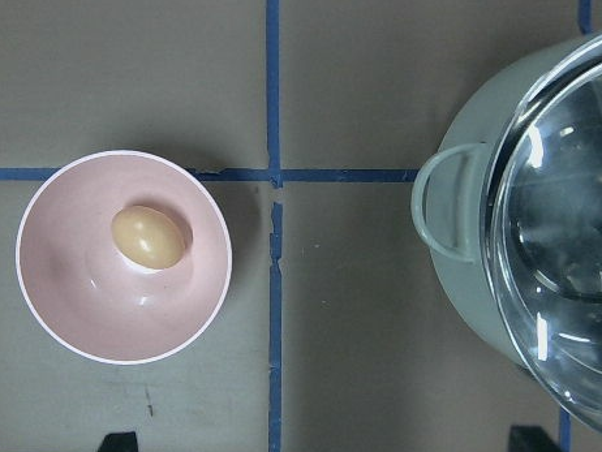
what depth is pixel x=520, y=1 at
Give it in metres. Use a full sentence.
In this image, the depth of pixel x=520, y=1 is roughly 0.483 m.

Could you estimate how far pixel x=560, y=12 is from the camera? Give it in metres. Use a full sentence.
By my estimate, pixel x=560, y=12 is 0.485 m from the camera.

Estimate the distance that separates pixel x=295, y=158 and pixel x=426, y=434. Give it in metres. Tell me briefly.
Straight-line distance, pixel x=295, y=158 to pixel x=426, y=434: 0.251 m.

Is pixel x=502, y=138 nearer the camera than pixel x=429, y=94, or is it the reverse? Use a full sentence.
Depth-wise, of pixel x=502, y=138 and pixel x=429, y=94, the nearer is pixel x=502, y=138.

What's the distance to pixel x=107, y=324 from the camera position? Give it in metres. Use a full sentence.
Pixel x=107, y=324 lies at roughly 0.446 m from the camera.

Depth of pixel x=295, y=158 from the viewer? Give it in metres. Use a full sentence.
In camera coordinates, pixel x=295, y=158 has a depth of 0.482 m.

So is pixel x=426, y=434 further from the camera than 1.1 m, would you say? Write 1 for yes and 0 for no.
0

how far pixel x=520, y=1 from pixel x=429, y=94
Give it in metres. Use a full sentence.
Pixel x=429, y=94 lies at a distance from pixel x=520, y=1 of about 0.101 m.

